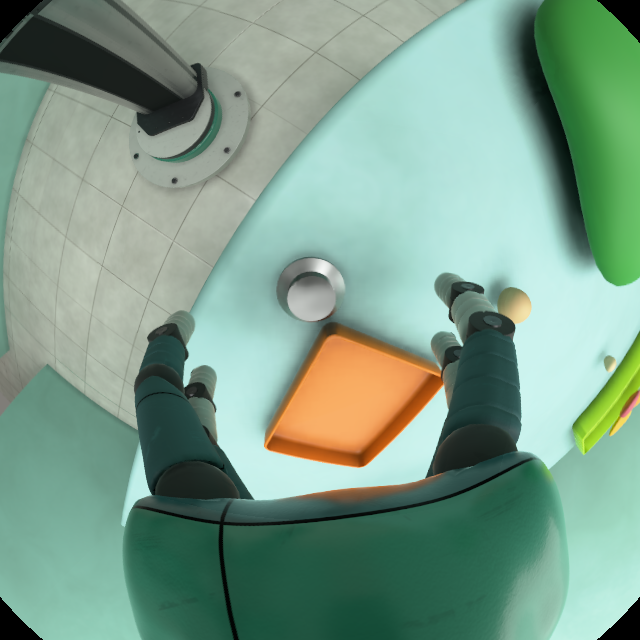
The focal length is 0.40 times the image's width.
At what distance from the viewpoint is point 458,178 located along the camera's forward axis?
15.9 cm

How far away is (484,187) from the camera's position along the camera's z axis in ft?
0.531

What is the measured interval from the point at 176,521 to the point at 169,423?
1.18 inches

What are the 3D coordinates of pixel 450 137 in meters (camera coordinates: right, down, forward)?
(0.101, -0.141, 0.144)

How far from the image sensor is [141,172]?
662 mm

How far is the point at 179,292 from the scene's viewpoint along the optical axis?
937 millimetres

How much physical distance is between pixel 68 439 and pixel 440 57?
2.030 meters

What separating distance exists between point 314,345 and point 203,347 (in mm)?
100

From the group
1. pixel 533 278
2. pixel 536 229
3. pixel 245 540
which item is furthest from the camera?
pixel 533 278

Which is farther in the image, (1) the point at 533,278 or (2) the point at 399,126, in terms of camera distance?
(1) the point at 533,278

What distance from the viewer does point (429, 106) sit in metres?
0.132

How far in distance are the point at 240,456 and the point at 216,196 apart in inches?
32.95

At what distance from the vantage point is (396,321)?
213mm

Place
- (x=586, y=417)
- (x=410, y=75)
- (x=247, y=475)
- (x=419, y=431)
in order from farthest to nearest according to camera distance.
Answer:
(x=586, y=417) > (x=247, y=475) > (x=419, y=431) > (x=410, y=75)

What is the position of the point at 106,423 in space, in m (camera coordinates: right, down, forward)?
(-1.420, 0.689, 1.177)

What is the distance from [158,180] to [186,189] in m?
0.116

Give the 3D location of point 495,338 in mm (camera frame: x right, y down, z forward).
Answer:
(52, 5, 63)

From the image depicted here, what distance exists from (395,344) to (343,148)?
16.8cm

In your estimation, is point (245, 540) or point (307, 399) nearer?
point (245, 540)

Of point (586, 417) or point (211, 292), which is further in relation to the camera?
point (586, 417)

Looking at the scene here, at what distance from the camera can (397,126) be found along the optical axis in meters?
0.141

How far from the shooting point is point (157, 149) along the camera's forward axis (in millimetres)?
566

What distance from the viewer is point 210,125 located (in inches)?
22.75
